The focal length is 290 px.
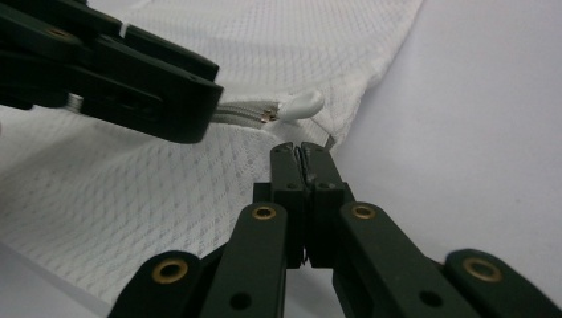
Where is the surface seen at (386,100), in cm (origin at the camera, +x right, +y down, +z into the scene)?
(6.7, -3.7, 18.3)

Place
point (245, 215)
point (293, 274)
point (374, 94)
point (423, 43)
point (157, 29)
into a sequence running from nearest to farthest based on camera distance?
point (245, 215) → point (293, 274) → point (374, 94) → point (423, 43) → point (157, 29)

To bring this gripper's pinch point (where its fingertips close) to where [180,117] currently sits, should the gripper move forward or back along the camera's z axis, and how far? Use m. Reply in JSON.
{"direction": "back", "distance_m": 0.030}

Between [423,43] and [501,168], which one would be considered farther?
[423,43]

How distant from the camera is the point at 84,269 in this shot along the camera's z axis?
112mm

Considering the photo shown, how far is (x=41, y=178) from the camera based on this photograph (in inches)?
6.32

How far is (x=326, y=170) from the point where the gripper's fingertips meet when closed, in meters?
0.02

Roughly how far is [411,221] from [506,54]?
0.16m

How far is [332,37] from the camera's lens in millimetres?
238

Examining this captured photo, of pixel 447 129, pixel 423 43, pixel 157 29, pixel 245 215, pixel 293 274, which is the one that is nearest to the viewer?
pixel 245 215

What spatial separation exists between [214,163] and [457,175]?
0.387 feet

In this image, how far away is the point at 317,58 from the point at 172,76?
15.9 cm

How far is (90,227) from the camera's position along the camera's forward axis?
0.13 m

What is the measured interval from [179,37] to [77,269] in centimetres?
22.0

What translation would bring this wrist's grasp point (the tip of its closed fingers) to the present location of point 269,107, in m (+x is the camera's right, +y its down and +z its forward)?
(-0.014, -0.032, 0.031)

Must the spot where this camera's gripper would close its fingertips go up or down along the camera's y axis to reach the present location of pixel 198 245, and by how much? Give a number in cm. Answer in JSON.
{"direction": "down", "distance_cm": 2.7}

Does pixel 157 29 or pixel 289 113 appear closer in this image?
pixel 289 113

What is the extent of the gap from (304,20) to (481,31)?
14.4 cm

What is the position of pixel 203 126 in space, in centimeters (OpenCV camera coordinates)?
(-2.3, -1.0, 8.8)

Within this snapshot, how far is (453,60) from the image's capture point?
203mm

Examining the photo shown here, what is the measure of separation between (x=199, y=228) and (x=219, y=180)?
2.2cm

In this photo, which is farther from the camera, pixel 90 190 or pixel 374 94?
pixel 374 94

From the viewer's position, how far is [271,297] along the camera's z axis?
0.157 ft

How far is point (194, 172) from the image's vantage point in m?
0.13

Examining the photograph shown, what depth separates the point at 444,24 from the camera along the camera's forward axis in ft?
0.77

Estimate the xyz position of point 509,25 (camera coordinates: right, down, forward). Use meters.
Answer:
(0.179, -0.104, 0.224)

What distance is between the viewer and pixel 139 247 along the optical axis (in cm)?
11.7
